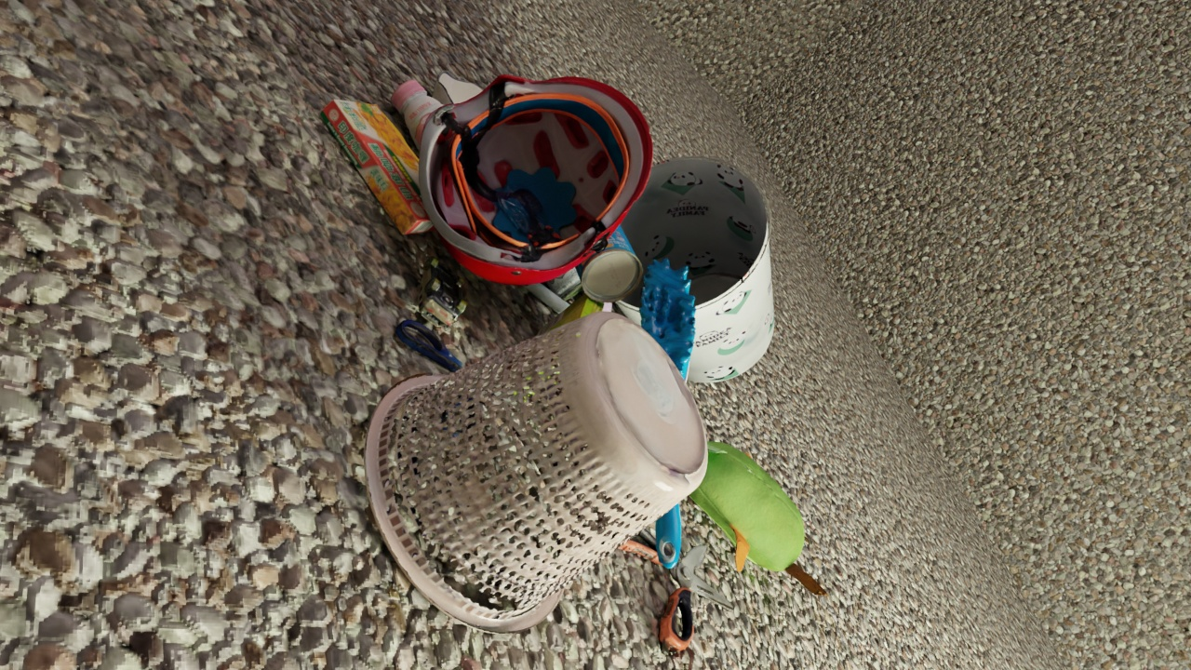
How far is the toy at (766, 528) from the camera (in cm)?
107.0
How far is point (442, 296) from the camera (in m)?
0.818
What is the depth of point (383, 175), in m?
0.893
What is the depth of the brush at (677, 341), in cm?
90.1
